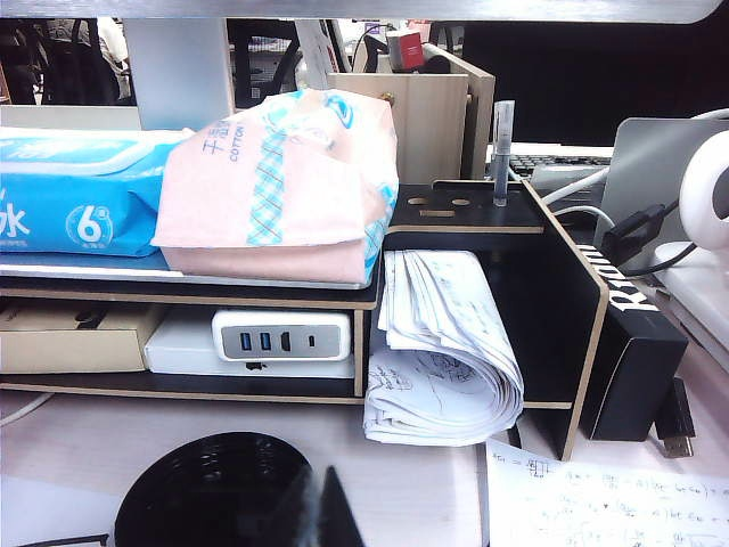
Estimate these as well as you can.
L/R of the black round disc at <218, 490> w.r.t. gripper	Left.
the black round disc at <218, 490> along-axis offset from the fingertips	13cm.
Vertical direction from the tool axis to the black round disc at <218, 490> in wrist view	Down.
